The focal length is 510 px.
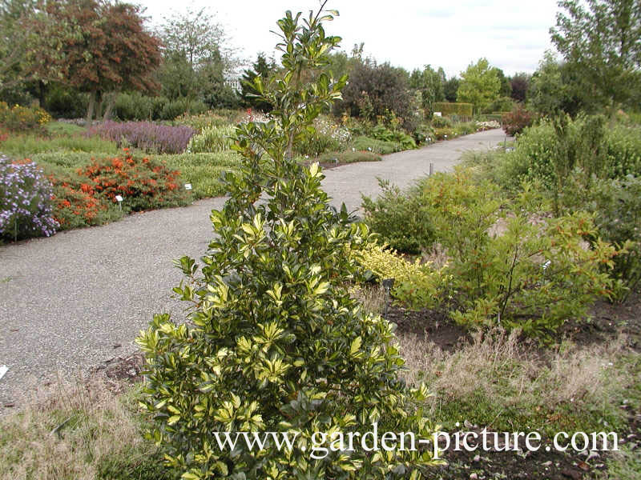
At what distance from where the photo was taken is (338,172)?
1312 cm

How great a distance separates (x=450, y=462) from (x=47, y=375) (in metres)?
2.72

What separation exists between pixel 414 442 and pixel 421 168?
1285 cm

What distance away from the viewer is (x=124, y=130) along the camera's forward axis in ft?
43.8

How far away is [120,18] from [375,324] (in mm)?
20139

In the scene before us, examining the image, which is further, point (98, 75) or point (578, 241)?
point (98, 75)

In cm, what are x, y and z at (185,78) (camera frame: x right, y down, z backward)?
(-719, -864, -2722)

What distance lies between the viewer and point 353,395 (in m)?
2.17

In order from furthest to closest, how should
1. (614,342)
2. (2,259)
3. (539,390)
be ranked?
(2,259) > (614,342) > (539,390)

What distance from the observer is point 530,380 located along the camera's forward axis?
131 inches

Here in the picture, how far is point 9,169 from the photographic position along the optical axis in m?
6.84

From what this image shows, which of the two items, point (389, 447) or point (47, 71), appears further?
point (47, 71)

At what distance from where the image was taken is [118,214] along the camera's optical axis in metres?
8.07

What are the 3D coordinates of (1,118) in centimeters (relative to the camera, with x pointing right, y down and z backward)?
(-1001, -383, -1603)

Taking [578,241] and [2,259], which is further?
[2,259]

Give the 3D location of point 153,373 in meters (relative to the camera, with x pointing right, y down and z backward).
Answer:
(-0.70, 0.56, -2.13)

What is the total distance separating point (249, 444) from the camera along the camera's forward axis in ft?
6.12

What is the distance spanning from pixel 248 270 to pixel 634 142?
414 inches

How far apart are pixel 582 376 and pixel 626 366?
0.59m

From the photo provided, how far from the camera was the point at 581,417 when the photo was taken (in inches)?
117

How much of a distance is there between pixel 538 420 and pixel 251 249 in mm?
2063

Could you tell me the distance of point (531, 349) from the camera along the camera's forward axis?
150 inches

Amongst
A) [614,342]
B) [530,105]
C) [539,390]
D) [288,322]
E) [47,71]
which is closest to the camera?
[288,322]
